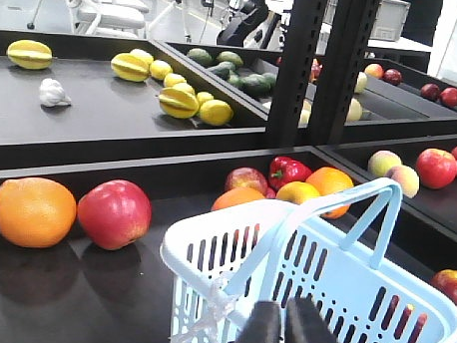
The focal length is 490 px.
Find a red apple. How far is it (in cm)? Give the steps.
Pixel: (114, 210)
Edges: (84, 232), (146, 195)
Span in the image = √((146 − 84)² + (232 − 195)²) = 72 px
True span ≈ 9.5 cm
Distance from the camera = focal length × true span / span in the image = 490 × 9.5 / 72 = 64.7 cm
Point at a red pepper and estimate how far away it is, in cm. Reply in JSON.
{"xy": [285, 170], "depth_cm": 94.2}
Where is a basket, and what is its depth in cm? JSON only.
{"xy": [269, 249], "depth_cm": 38.1}
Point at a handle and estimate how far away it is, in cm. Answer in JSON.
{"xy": [387, 189], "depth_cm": 47.6}
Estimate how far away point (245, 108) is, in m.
1.190
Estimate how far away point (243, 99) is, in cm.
123.6
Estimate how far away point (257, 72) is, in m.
1.780
